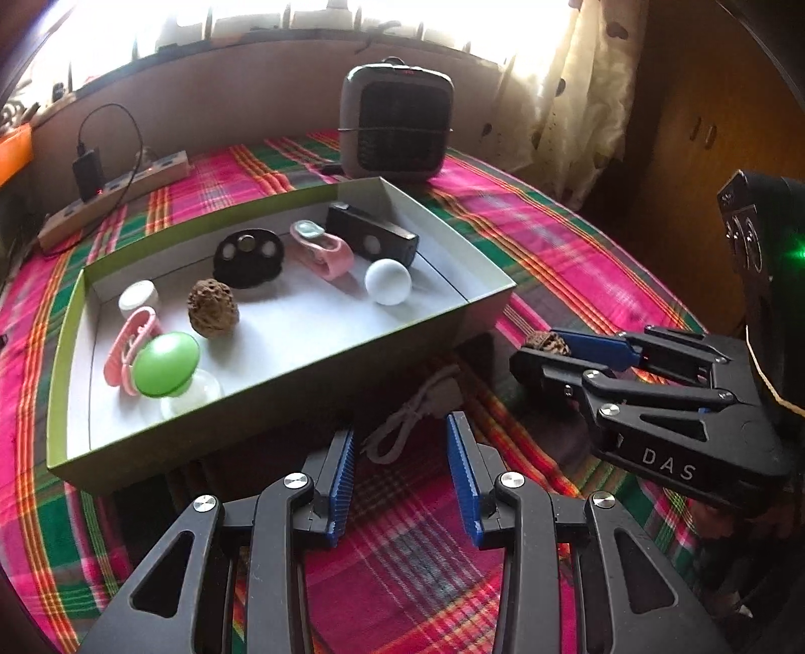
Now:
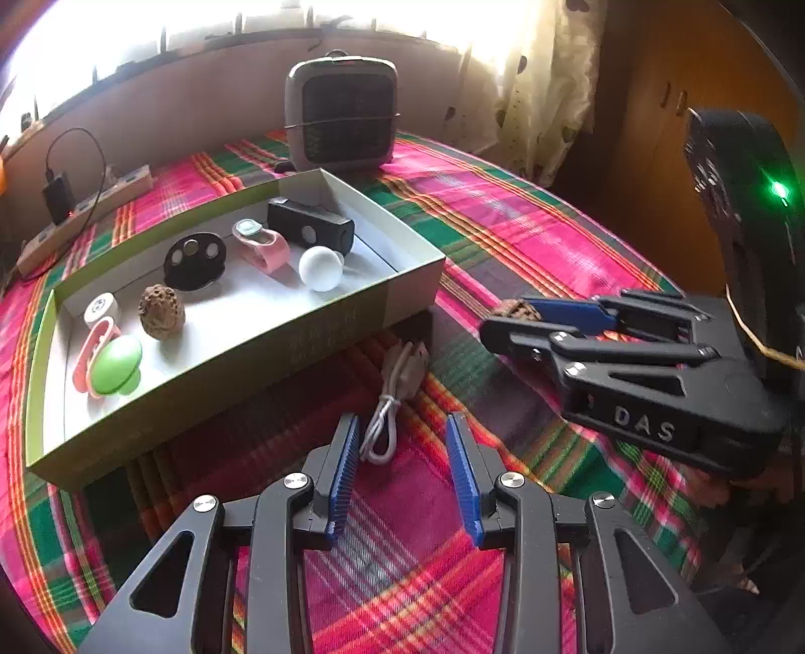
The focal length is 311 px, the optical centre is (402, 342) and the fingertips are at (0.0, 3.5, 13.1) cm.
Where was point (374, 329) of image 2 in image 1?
[442, 349]
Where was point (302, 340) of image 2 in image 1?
[382, 356]
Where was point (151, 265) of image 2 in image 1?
[196, 255]
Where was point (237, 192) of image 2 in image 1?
[291, 192]
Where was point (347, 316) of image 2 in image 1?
[427, 336]
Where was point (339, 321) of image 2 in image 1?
[418, 340]
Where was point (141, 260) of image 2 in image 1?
[185, 249]
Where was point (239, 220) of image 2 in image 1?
[298, 220]
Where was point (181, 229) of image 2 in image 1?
[233, 222]
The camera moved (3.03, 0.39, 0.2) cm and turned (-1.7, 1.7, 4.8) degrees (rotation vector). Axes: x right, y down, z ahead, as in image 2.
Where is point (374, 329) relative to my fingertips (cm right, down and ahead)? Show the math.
Same point in image 1: (442, 349)
Lens distortion: small
With the camera's turn undone = (442, 349) rotated by (1.7, -1.7, -4.8) degrees = (433, 337)
Parallax in x = 433 - 374 = 59 px
Pixels from centre = 433 - 402 = 31 px
Depth = (focal length * move right - pixels from centre * move ahead) / parallax = (311 * 3.03 - 31 * 0.2) / 59 = (942.33 - 6.2) / 59 = 936.13 / 59 = 15.9 cm
Right of the camera = (x - centre x) * depth / focal length = (374 - 402) * 15.9 / 311 = -1.4 cm
Down from the camera = (y - centre y) * depth / focal length = (329 - 342) * 15.9 / 311 = -0.7 cm
From the fingertips = (right, down, depth) - fingertips = (-1.4, -0.7, 15.9) - (0.0, 3.5, 13.1) = (-1.4, -4.2, 2.8) cm
Between the fingers? no
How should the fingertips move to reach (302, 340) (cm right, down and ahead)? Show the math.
Same point in image 1: (382, 356)
Lens distortion: small
With the camera's turn undone = (382, 356) rotated by (1.7, -1.7, -4.8) degrees = (374, 349)
Parallax in x = 374 - 302 = 72 px
Pixels from centre = 374 - 402 = -28 px
Depth = (focal length * move right - pixels from centre * move ahead) / parallax = (311 * 3.03 - (-28) * 0.2) / 72 = (942.33 - (-5.6)) / 72 = 947.93 / 72 = 13.2 cm
Right of the camera ~ -4.4 cm
Down from the camera ~ -0.1 cm
From the fingertips = (right, down, depth) - fingertips = (-4.4, -0.1, 13.2) - (0.0, 3.5, 13.1) = (-4.4, -3.6, 0.1) cm
Between the fingers? no
